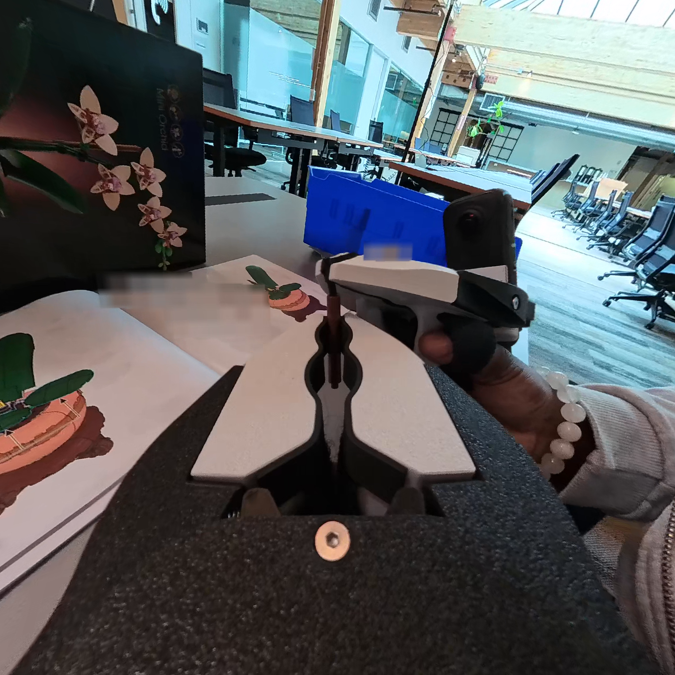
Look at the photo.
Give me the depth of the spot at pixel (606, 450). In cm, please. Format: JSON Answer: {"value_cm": 18.2}
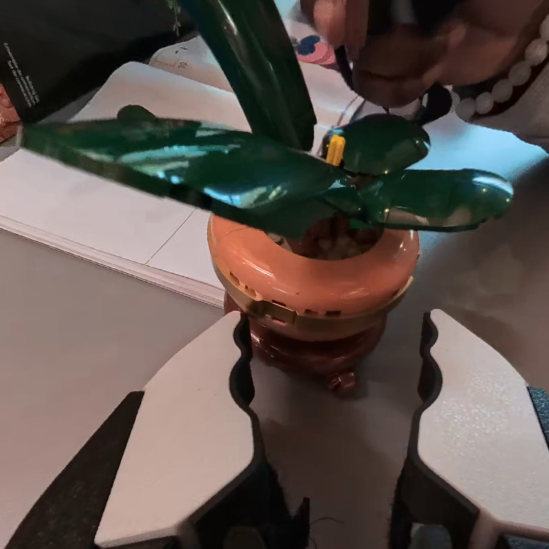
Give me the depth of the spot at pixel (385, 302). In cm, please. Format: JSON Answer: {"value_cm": 12.4}
